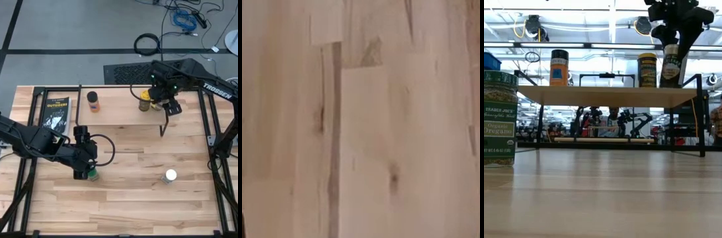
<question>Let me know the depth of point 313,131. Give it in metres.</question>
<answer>Approx. 0.394m.</answer>
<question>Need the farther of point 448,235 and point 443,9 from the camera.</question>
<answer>Point 443,9.</answer>
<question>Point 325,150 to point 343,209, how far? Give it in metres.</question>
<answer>Approx. 0.061m.</answer>
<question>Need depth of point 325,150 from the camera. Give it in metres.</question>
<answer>Approx. 0.385m.</answer>
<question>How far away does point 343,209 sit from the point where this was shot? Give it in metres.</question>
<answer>Approx. 0.363m.</answer>
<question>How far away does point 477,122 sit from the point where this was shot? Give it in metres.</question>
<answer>Approx. 0.367m.</answer>
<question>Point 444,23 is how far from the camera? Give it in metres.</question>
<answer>Approx. 0.405m.</answer>
